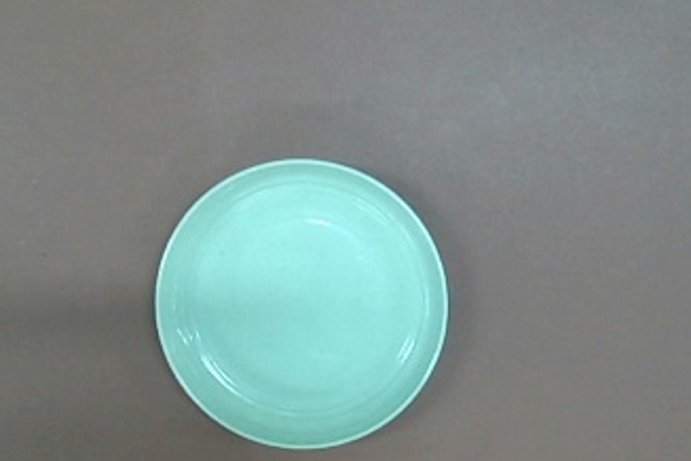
Before I do anything, I need to know how wide the mint plate near (303, 305) is. About 198 millimetres.
